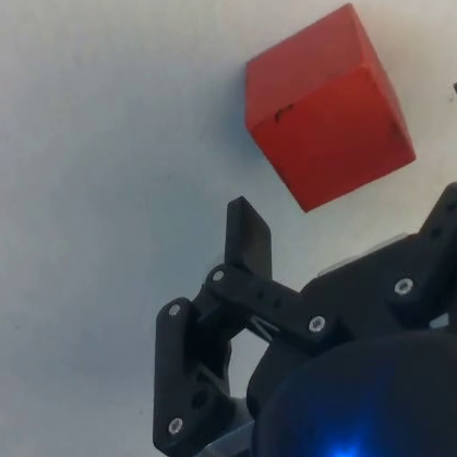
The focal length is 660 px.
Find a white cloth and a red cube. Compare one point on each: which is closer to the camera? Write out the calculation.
White cloth: at (55, 139), depth ~ 30.4 cm
Red cube: at (327, 105), depth ~ 23.8 cm
Comparison: 23.8 < 30.4
Closer: red cube
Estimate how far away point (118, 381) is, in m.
0.42
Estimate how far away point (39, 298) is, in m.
0.37
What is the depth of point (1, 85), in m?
0.29
